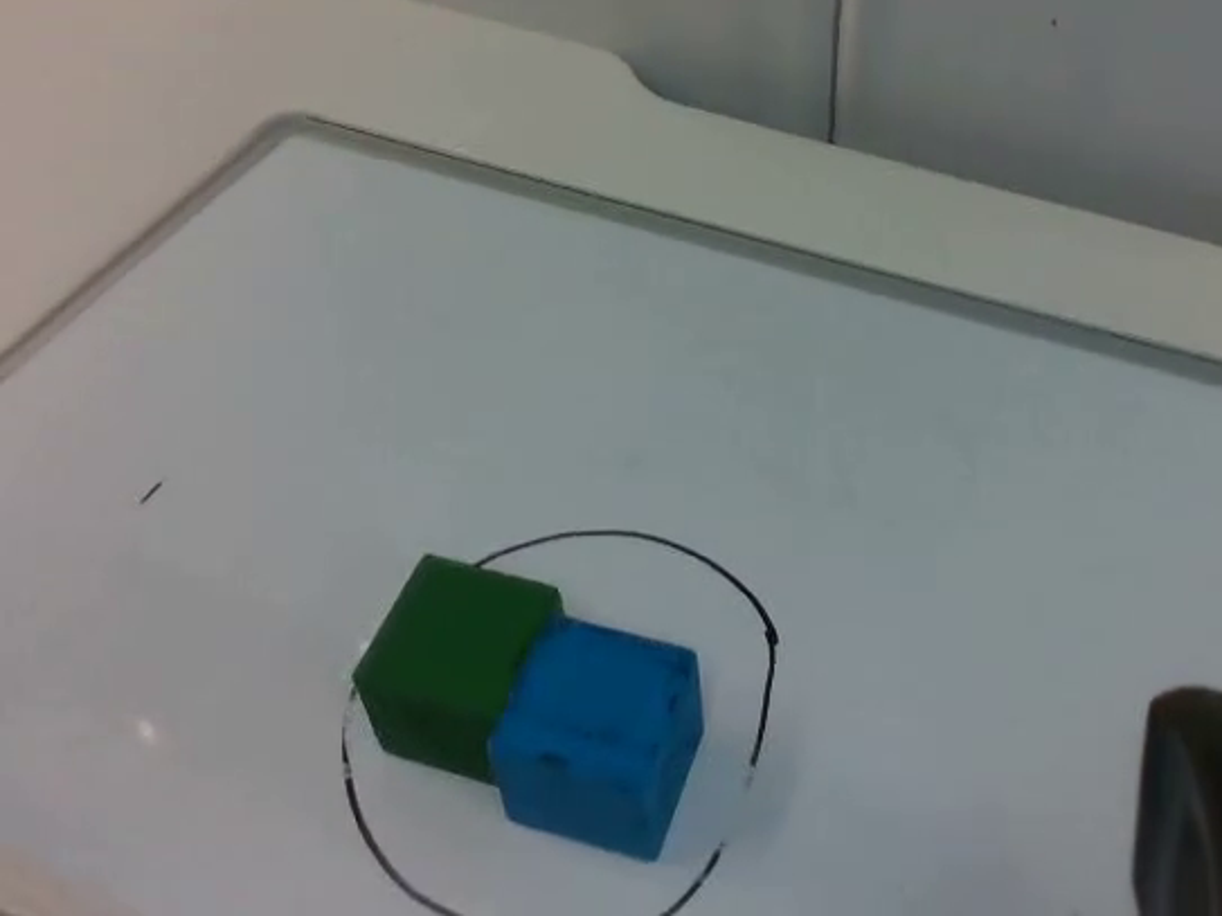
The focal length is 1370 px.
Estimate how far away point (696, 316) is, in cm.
60.2
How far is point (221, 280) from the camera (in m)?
0.630
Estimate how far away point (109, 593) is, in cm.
50.9
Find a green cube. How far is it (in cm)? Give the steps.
Location: (455, 662)
Edge pixels: (408, 758), (488, 571)
Size in pixels = sqrt((488 - 408)^2 + (758 - 571)^2) = 203 px
Physical size ≈ 6.5 cm
Distance from the camera = focal length * physical size / size in pixels = 1370 * 6.5 / 203 = 43.9 cm
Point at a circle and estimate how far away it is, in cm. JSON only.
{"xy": [768, 626], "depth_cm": 48.8}
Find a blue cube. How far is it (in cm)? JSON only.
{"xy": [597, 734], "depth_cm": 40.1}
